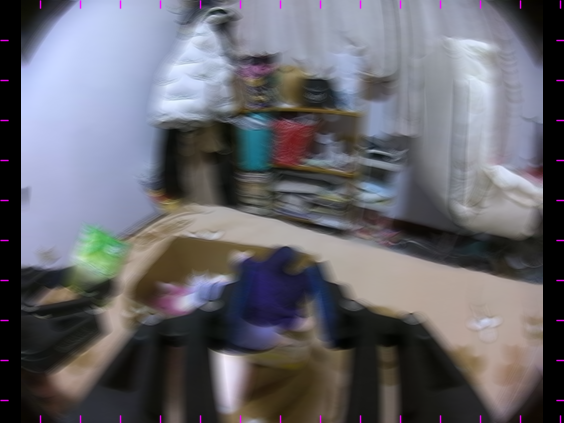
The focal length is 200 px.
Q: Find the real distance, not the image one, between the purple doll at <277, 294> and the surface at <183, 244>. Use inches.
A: Around 10.7 in.
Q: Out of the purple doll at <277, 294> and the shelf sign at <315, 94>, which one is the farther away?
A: The shelf sign.
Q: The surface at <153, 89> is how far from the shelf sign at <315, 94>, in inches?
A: Around 41.6 in.
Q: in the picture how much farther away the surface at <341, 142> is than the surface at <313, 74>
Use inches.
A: Around 8.2 in.
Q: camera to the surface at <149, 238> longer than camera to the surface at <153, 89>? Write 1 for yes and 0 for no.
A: 0
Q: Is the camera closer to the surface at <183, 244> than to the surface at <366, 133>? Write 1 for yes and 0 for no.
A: 1
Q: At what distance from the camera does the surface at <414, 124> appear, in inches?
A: Around 31.4 in.
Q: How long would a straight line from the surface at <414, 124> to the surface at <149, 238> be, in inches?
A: Around 49.1 in.
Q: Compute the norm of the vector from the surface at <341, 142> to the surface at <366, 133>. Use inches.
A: Around 7.0 in.
